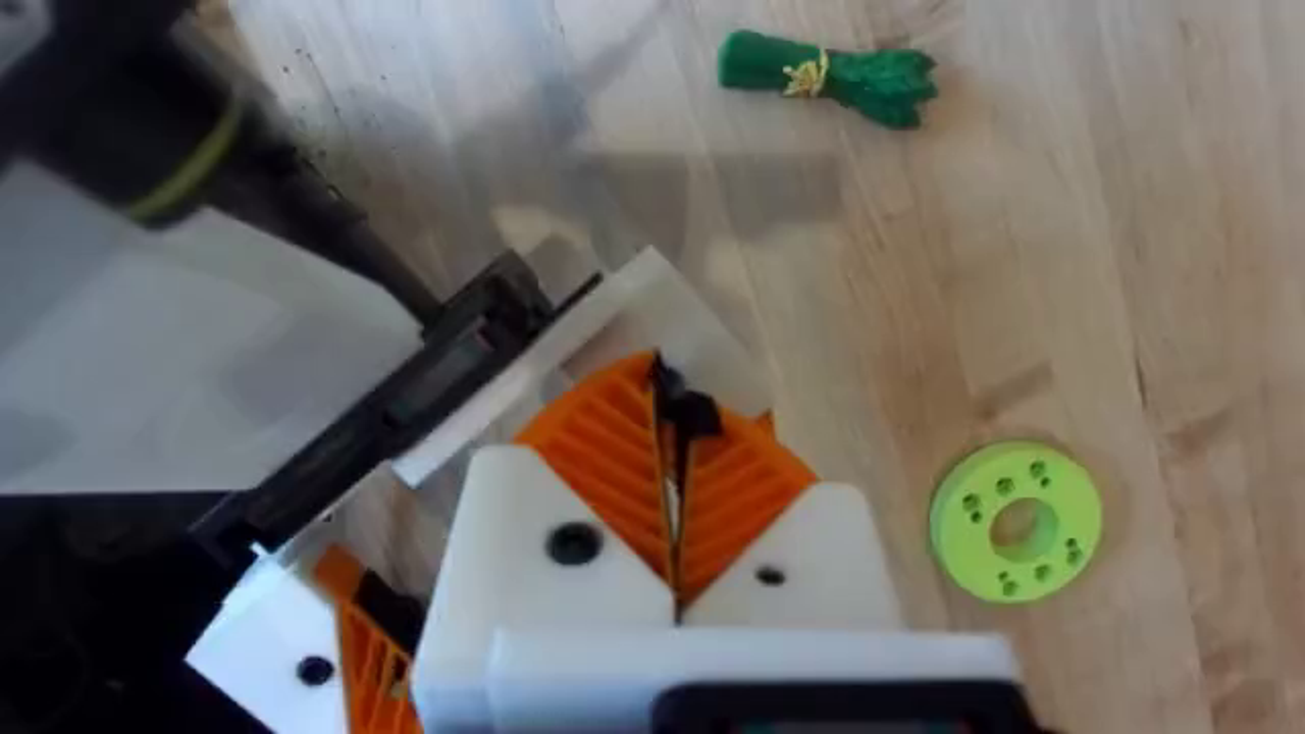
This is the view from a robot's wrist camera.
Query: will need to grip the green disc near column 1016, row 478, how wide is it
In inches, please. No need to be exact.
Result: 4in
